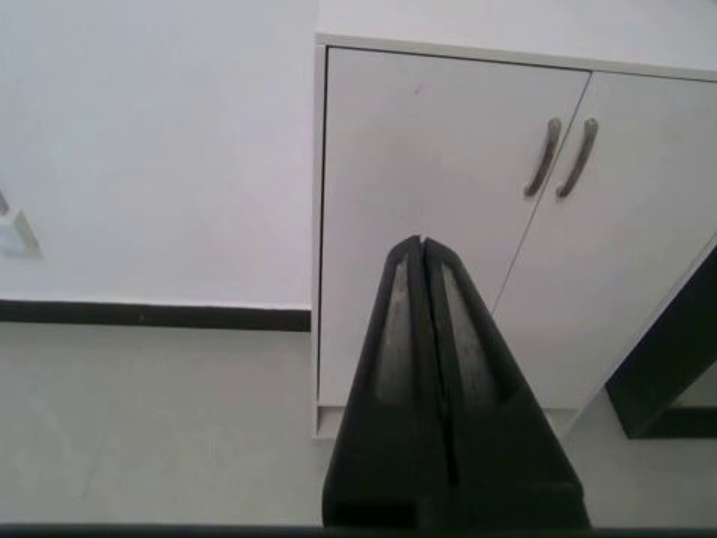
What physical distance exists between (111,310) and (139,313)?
0.059 meters

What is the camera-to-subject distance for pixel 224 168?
0.834 metres

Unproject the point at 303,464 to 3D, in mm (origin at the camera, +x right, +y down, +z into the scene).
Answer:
(-103, 370, 931)

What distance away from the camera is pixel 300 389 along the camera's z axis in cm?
103.8

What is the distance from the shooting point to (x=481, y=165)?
50.3cm

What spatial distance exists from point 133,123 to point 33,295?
20.06 inches

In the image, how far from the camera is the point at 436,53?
418 millimetres

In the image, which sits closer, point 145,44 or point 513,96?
point 513,96

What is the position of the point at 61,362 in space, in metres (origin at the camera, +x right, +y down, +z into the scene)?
(-0.614, 0.194, 1.040)

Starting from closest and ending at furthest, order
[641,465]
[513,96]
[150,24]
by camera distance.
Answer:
[513,96] → [150,24] → [641,465]

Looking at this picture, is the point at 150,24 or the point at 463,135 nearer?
the point at 463,135

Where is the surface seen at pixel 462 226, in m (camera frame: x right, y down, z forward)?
(0.120, -0.050, 0.562)

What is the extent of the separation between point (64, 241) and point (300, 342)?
50.4 cm

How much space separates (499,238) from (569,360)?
0.325 metres

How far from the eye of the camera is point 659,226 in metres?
0.576

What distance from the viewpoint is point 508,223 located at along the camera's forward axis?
0.562 metres

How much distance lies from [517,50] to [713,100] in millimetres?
214

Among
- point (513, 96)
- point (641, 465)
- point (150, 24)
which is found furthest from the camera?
point (641, 465)

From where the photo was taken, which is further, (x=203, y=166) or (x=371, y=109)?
(x=203, y=166)

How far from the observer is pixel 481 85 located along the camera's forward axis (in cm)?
44.2

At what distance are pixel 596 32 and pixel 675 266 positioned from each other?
1.093 feet

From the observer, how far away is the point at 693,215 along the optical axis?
22.30 inches

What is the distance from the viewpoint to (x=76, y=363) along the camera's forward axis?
1.040m
